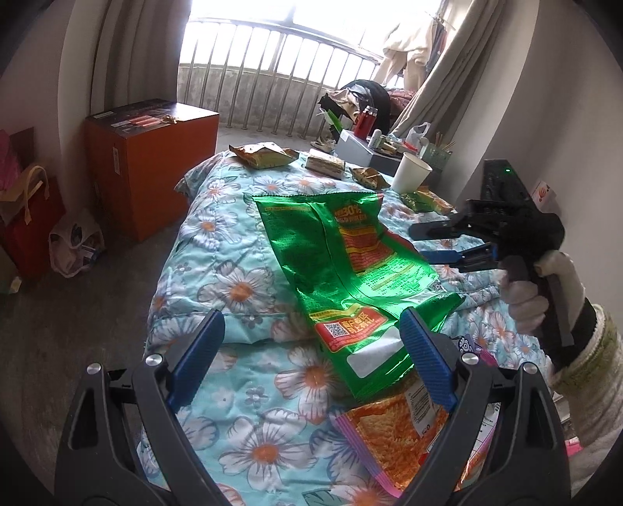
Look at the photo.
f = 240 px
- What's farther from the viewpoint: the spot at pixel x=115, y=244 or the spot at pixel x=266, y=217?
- the spot at pixel x=115, y=244
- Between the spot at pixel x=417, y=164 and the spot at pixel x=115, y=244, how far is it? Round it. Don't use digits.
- one hundred six centimetres
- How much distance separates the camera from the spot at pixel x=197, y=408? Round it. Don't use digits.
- thirteen centimetres
